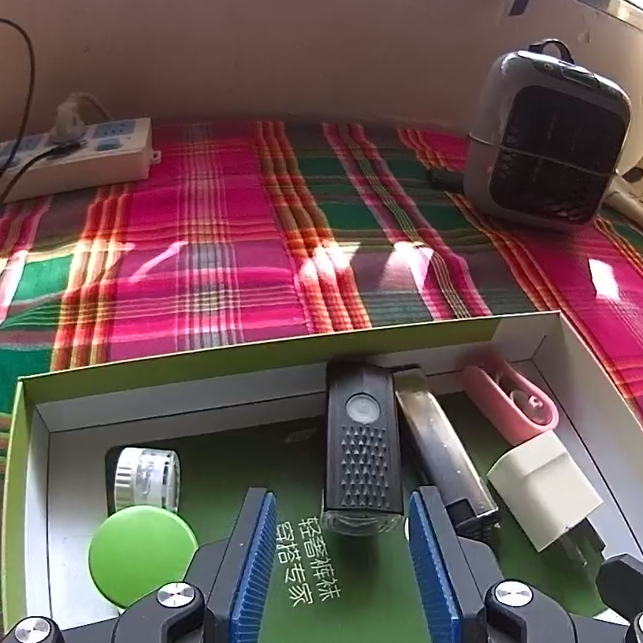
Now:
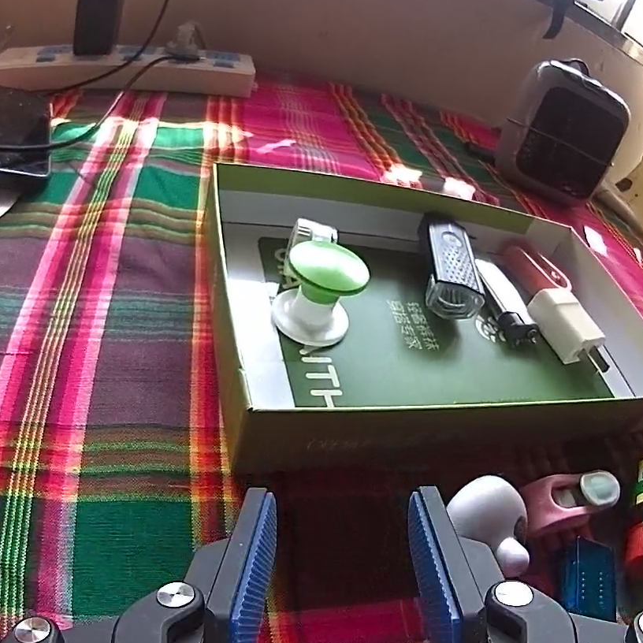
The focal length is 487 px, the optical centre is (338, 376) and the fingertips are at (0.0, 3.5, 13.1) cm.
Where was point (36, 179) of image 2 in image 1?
out of view
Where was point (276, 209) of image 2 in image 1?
[120, 408]
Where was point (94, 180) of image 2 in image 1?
out of view
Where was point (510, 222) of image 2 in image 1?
[465, 333]
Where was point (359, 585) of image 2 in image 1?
out of view
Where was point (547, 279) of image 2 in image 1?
[519, 417]
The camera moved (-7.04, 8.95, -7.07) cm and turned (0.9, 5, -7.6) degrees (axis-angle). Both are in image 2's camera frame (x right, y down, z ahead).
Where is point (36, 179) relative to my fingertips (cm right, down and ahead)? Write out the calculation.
Match in image 1: out of view, so can't triangulate
Estimated depth: about 21.1 cm
Right of the camera: about -16.3 cm
Down from the camera: about -10.7 cm
From the fingertips = (right, down, depth) - fingertips = (-16.3, -10.7, 21.1) - (0.0, 3.5, 13.1) = (-16.3, -14.2, 8.0) cm
Is that point where the fingertips would close? no
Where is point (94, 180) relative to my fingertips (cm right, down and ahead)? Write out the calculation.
Match in image 1: out of view, so can't triangulate
Estimated depth: about 23.8 cm
Right of the camera: about -14.0 cm
Down from the camera: about -11.3 cm
From the fingertips = (right, down, depth) - fingertips = (-14.0, -11.3, 23.8) - (0.0, 3.5, 13.1) = (-14.0, -14.8, 10.7) cm
Is that point where the fingertips would close? no
